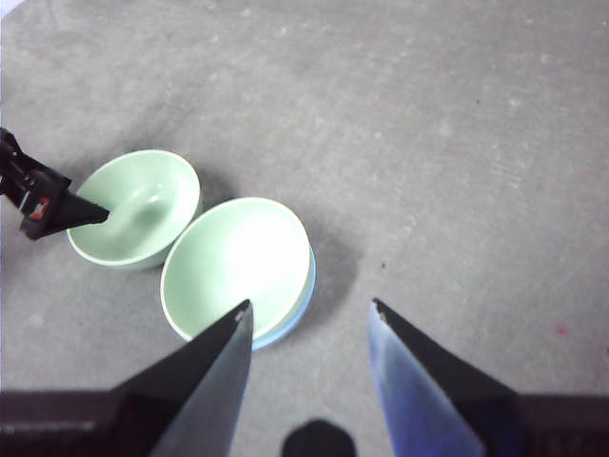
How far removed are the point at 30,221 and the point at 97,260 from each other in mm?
64

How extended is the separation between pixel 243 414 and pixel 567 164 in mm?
400

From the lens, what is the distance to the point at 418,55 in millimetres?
553

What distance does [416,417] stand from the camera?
0.085 meters

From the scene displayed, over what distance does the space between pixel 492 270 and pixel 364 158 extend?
181 millimetres

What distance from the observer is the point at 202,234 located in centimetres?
41.0

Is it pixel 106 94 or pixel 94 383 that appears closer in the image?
pixel 94 383

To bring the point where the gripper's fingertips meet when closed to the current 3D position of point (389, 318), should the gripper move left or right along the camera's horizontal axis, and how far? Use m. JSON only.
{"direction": "right", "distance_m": 0.021}

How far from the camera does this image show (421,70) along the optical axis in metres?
0.540

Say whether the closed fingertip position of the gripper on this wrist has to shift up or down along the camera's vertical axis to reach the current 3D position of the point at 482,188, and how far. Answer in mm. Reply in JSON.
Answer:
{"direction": "up", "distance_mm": 66}

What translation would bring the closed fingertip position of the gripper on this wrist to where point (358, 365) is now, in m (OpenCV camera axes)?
(0.040, 0.095, 0.242)

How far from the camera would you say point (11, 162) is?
1.183 feet

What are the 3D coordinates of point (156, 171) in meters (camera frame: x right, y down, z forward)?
(-0.172, -0.061, 0.476)

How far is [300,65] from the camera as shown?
57.6cm

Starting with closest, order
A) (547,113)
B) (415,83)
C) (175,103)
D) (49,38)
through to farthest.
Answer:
(547,113) → (415,83) → (175,103) → (49,38)

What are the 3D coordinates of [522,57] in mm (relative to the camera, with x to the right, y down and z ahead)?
(257, -207, 525)

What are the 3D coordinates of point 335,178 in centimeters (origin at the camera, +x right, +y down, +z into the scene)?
(2.6, -5.4, 47.7)

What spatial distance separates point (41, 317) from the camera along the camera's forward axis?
44.0 cm

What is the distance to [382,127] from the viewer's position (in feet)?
1.655

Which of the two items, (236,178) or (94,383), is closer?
(94,383)

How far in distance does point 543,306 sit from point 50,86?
0.691 m

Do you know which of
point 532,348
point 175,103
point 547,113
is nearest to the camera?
point 532,348

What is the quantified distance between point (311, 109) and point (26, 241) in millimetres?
367

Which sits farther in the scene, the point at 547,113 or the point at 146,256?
the point at 547,113

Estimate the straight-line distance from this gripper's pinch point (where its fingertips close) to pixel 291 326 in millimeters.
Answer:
237

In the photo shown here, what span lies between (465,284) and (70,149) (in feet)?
1.653

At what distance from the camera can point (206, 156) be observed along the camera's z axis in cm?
52.1
